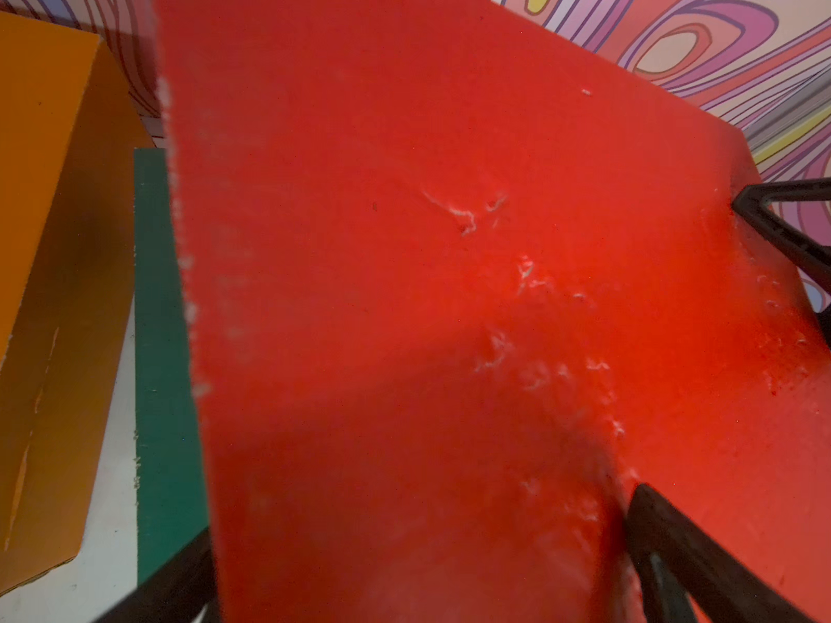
Q: How far in the gripper's pointing direction does the orange box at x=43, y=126 lie beyond the fingertips?
A: 7.1in.
Q: Do we move right or left to line up with the orange box?
A: Left.
Q: In the wrist cam view, is the orange box up or down from where the gripper points, and by how much?
A: Up: 3.3in.
